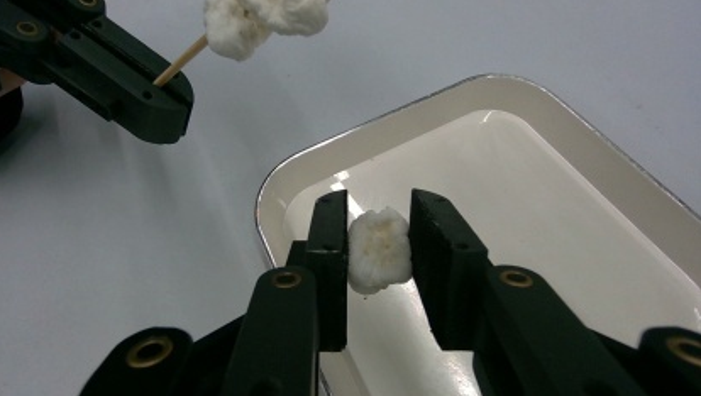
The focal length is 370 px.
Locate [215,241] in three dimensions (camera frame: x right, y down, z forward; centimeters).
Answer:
(-6.0, 1.9, 16.4)

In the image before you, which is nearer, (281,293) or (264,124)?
(281,293)

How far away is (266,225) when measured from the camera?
152 millimetres

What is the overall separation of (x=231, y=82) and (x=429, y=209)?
0.178m

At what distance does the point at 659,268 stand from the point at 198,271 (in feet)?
0.613

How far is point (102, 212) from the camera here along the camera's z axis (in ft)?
0.576

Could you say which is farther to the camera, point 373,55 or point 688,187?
point 373,55

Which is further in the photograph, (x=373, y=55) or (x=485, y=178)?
(x=373, y=55)

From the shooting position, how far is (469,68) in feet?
0.702

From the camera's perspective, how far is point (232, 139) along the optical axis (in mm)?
195

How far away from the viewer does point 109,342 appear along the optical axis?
143mm

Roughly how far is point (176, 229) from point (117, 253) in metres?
0.027

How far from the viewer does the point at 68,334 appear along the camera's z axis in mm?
145

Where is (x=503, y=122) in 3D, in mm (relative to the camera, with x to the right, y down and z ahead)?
(78, -39, 188)

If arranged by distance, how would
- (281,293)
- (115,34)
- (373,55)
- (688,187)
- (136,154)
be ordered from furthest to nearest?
(373,55), (136,154), (688,187), (115,34), (281,293)

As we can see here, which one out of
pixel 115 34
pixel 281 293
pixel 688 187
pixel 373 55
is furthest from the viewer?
pixel 373 55

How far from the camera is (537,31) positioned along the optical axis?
228 mm

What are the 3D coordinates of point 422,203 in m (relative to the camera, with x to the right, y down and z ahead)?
(0.017, 0.001, 0.087)

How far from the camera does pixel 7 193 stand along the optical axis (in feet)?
0.602

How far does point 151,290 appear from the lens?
0.154m

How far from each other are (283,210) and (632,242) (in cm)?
14.7

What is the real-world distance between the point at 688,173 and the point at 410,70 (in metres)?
0.144

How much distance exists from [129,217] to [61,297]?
42mm
